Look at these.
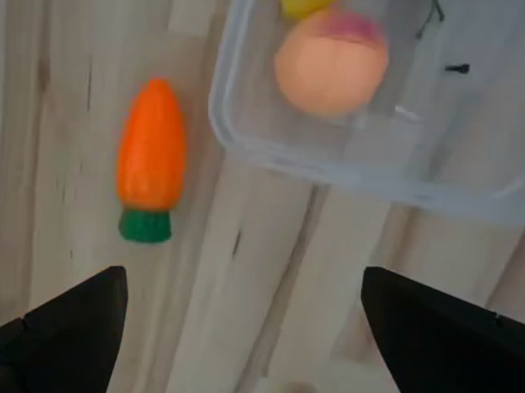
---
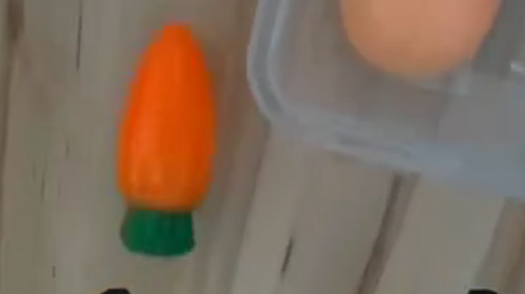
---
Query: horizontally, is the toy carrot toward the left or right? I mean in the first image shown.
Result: Left.
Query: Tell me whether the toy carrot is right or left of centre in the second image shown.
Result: Left.
